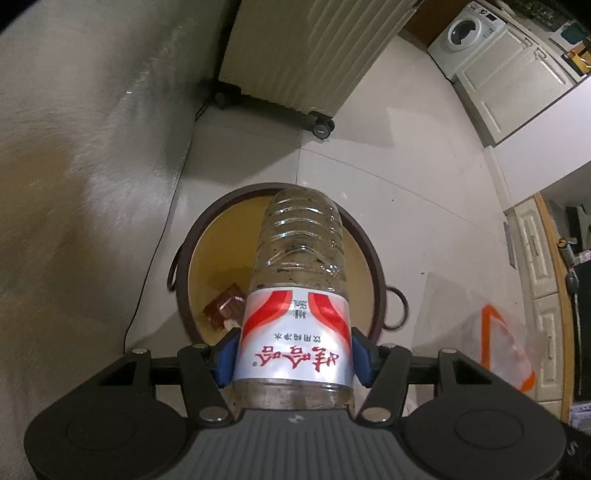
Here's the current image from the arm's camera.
- How far off is the cream ribbed suitcase at (306, 51) from whoever took this picture (mm)? No need to be exact.
- 484 millimetres
- Find the distance between the brown wrapper at (225, 304) and the camera. (Unit: mm) No need to be exact.
- 479 millimetres
- Tell me: the grey sofa at (74, 166) or the round bin at (364, 240), which is nearer the camera?
- The grey sofa
